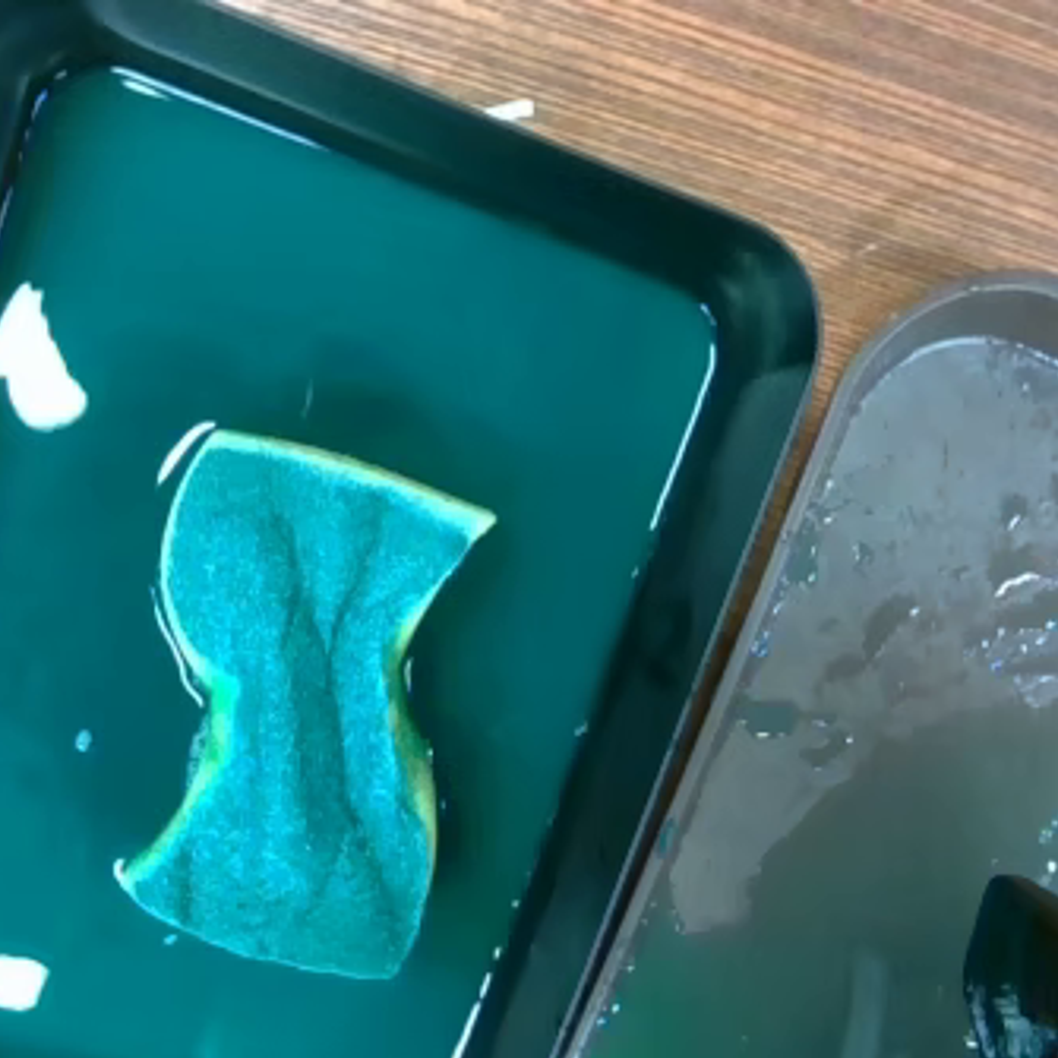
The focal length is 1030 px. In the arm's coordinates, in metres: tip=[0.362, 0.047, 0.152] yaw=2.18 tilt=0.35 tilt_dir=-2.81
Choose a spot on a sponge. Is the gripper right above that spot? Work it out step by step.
Sponge: pixel (292, 743)
Where the gripper would land: (396, 652)
Error right in the picture: about -0.023 m
Error up in the picture: about -0.021 m
Picture right, in the arm's axes = (cos(yaw), sin(yaw)) = (cos(2.18), sin(2.18)) = (-0.572, 0.820)
Picture up, in the arm's axes = (-sin(yaw), cos(yaw)) = (-0.820, -0.572)
Move = error right * picture right + error up * picture up = -0.023 * (-0.572, 0.820) + (-0.021) * (-0.820, -0.572) = (0.030, -0.007) m
New position = tip + move = (0.362, 0.047) + (0.030, -0.007) = (0.392, 0.040) m
Length of the move = sqrt(0.030^2 + (-0.007)^2) = 0.031 m
Lined up (within 0.02 m)? 0.031 >= 0.02, so no
